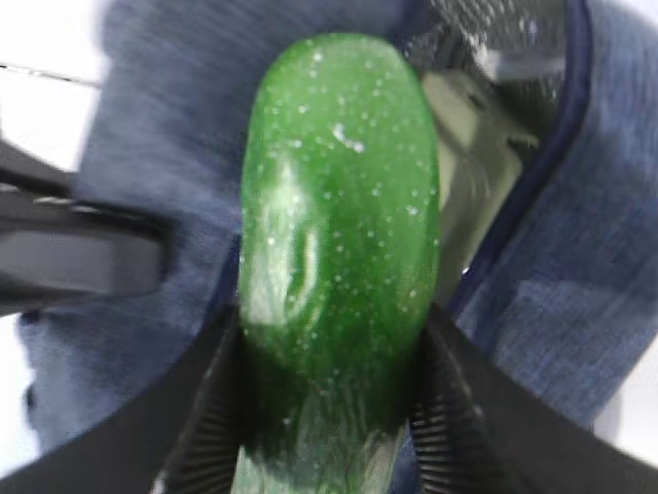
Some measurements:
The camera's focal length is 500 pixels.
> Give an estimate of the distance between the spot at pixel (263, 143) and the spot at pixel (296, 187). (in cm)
1.1 centimetres
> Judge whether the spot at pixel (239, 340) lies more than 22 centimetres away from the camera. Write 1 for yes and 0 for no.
0
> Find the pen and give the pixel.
Can't see any pen
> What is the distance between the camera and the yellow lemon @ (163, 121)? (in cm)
Not in the image
